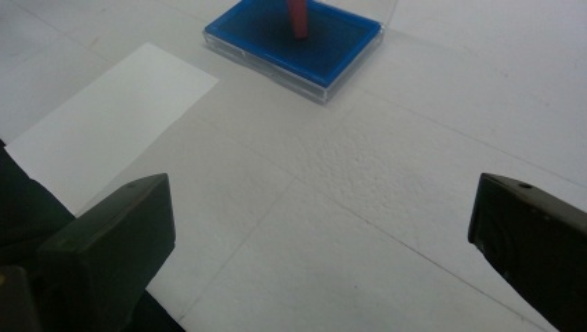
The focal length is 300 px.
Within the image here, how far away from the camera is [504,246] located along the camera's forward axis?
3.06 inches

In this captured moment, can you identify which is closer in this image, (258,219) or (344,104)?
(258,219)

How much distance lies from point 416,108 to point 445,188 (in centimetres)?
6.7

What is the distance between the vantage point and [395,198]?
0.620ft

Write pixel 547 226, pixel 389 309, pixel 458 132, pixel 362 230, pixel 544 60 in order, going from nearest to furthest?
1. pixel 547 226
2. pixel 389 309
3. pixel 362 230
4. pixel 458 132
5. pixel 544 60

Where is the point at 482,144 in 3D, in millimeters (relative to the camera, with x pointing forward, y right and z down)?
(204, 129, -14)

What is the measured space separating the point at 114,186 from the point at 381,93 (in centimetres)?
20.9

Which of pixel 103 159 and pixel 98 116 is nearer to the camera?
pixel 103 159

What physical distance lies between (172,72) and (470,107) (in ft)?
0.807

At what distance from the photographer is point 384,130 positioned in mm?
215

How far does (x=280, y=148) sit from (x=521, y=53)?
0.697 ft

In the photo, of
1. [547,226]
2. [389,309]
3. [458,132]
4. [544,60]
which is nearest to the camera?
[547,226]

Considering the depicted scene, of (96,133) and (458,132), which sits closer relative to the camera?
(458,132)

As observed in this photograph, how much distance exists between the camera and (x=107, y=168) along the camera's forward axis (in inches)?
8.73

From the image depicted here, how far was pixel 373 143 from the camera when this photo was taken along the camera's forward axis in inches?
8.30

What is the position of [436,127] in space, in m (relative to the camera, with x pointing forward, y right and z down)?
(0.213, 0.102, -0.027)

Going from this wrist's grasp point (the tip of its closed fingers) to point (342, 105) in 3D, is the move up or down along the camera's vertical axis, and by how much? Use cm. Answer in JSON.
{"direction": "up", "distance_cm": 5.2}

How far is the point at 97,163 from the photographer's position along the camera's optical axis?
0.737ft

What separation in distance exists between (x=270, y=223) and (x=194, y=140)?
0.090 metres

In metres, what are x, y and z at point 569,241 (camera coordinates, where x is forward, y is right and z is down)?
(0.061, 0.057, 0.016)

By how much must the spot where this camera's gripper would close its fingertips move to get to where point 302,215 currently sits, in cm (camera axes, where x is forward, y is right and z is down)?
(7.6, -0.3, 2.4)

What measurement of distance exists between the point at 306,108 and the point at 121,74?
0.178 metres

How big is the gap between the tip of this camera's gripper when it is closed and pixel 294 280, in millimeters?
82

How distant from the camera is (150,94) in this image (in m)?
0.257

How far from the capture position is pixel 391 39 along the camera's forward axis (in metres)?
0.264

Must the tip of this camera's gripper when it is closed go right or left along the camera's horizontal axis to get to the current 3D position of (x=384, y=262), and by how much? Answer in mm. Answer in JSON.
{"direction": "right", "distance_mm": 43}

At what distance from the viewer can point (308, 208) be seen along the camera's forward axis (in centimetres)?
19.0
